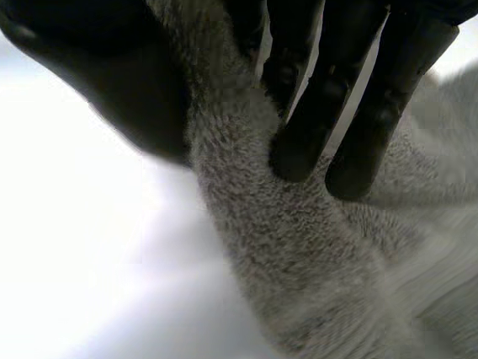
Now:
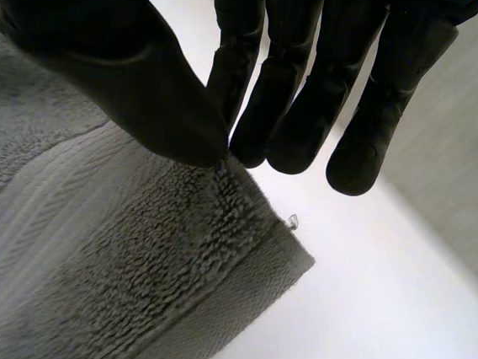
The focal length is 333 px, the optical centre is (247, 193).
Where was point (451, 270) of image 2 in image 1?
out of view
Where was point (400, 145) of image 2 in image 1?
out of view
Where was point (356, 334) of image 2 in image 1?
out of view
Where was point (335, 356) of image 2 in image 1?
out of view
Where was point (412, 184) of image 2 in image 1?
out of view
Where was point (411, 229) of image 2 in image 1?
out of view
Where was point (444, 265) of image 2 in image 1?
out of view
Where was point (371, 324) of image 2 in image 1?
out of view
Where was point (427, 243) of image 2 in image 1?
out of view
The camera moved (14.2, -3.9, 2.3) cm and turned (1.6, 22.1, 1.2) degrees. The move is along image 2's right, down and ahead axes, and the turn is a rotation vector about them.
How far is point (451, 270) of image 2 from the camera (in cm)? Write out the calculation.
Same point in image 1: out of view, so can't triangulate
Depth: about 54.4 cm
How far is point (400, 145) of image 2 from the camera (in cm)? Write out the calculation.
Same point in image 1: out of view, so can't triangulate
Depth: about 58.9 cm
